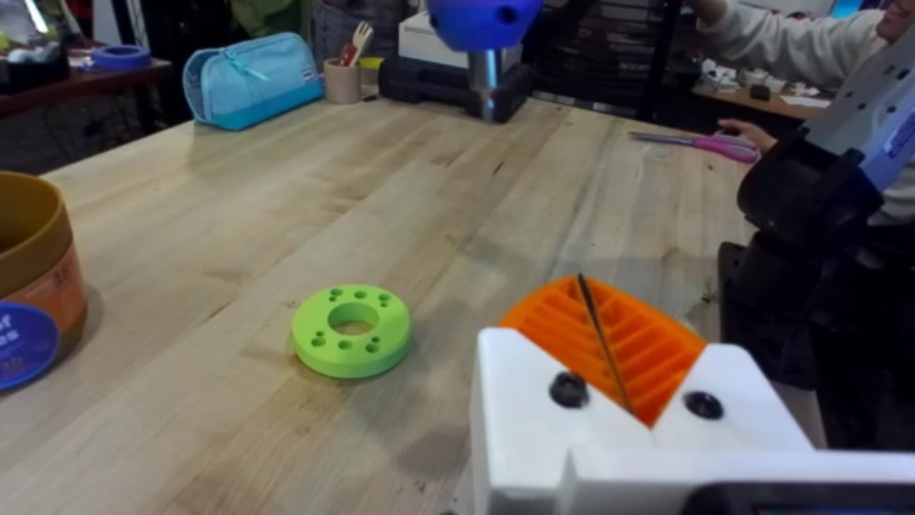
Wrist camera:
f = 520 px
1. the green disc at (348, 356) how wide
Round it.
8 centimeters.
